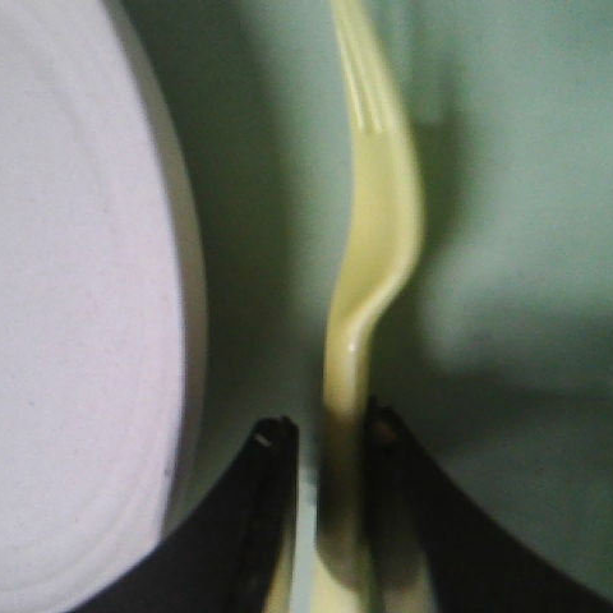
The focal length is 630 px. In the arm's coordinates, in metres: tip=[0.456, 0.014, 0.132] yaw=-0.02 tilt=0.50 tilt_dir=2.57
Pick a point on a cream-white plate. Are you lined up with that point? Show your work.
Cream-white plate: at (58, 293)
Spot straight below the gripper: (332, 464)
Error right in the picture ≈ -0.076 m
Error up in the picture ≈ 0.029 m
Picture right, in the arm's axes = (cos(yaw), sin(yaw)) = (cos(-0.02), sin(-0.02)) = (1.000, -0.020)
Picture up, in the arm's axes = (-sin(yaw), cos(yaw)) = (0.020, 1.000)
Move = error right · picture right + error up · picture up = -0.076 · (1.000, -0.020) + 0.029 · (0.020, 1.000) = (-0.075, 0.031) m
Goal = tip + move = (0.456, 0.014) + (-0.075, 0.031) = (0.381, 0.045) m
Distance to move = √((-0.075)² + 0.031²) = 0.081 m
Lined up (within 0.02 m)? 0.081 ≥ 0.02, so no
